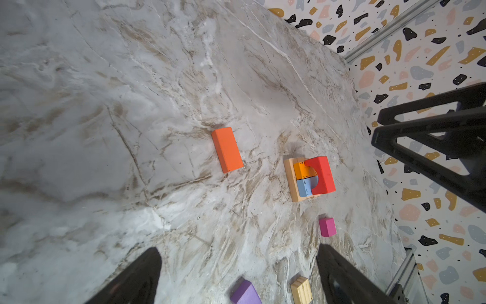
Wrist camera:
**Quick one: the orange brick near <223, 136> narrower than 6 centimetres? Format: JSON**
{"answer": true}

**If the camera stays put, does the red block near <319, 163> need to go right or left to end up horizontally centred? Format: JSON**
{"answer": "left"}

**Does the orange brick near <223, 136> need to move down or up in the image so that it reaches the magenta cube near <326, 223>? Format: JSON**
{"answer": "down"}

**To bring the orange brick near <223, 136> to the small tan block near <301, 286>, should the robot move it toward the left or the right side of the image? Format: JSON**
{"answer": "right"}

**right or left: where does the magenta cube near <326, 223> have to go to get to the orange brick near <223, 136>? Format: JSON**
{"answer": "left"}

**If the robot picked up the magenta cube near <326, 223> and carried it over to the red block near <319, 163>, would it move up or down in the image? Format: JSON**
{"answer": "up"}

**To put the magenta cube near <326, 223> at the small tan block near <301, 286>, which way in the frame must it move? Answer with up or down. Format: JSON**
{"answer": "down"}

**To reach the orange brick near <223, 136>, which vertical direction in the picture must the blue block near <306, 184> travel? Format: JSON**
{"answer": "up"}

